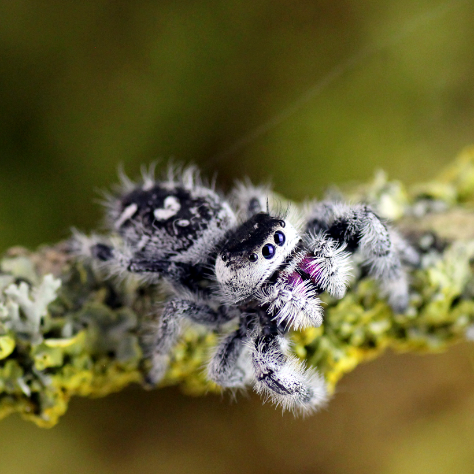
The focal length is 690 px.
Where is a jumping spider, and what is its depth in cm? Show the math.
Position in the image: (244, 271)
Opposite edges: (77, 237), (403, 308)
Size in the image = √((403 - 77)² + (308 - 237)²) = 334 px
Physical size ≈ 1.6 cm
Depth = focal length × physical size / size in the image = 690 × 1.6 / 334 = 3.3 cm
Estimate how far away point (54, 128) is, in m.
0.040
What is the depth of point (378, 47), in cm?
4.1
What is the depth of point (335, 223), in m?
0.034
